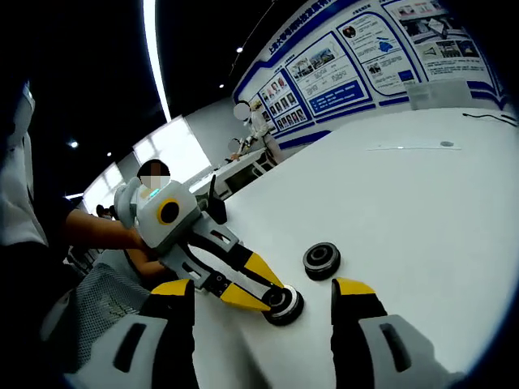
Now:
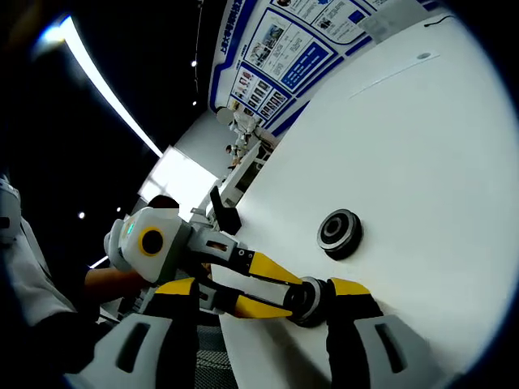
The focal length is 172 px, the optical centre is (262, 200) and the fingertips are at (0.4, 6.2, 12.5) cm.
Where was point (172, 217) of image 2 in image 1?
[191, 197]
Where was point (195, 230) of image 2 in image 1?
[203, 216]
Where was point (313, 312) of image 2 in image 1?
[287, 312]
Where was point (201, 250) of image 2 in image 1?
[204, 235]
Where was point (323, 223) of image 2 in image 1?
[312, 248]
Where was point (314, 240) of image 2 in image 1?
[300, 258]
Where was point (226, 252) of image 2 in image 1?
[228, 245]
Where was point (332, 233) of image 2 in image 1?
[317, 258]
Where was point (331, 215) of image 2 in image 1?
[320, 244]
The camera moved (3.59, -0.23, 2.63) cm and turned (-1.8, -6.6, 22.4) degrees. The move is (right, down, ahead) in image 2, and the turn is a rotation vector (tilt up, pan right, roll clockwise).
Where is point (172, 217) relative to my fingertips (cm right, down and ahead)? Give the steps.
In image 1: (191, 197)
Lens distortion: too large to triangulate
Depth ≈ 14.5 cm
Right of the camera ≈ -8.5 cm
Down from the camera ≈ 1.6 cm
Offset = (right, down, depth) - fingertips = (-8.5, 1.6, 14.5) - (0.4, 6.2, 12.5) = (-8.9, -4.6, 2.0) cm
Is that point where the fingertips would close? no
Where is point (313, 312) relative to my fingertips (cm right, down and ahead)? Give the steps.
In image 1: (287, 312)
Lens distortion: too large to triangulate
Depth ≈ 10.1 cm
Right of the camera ≈ 3.6 cm
Down from the camera ≈ 8.0 cm
Offset = (right, down, depth) - fingertips = (3.6, 8.0, 10.1) - (0.4, 6.2, 12.5) = (3.2, 1.8, -2.4) cm
Is that point where the fingertips would close? no
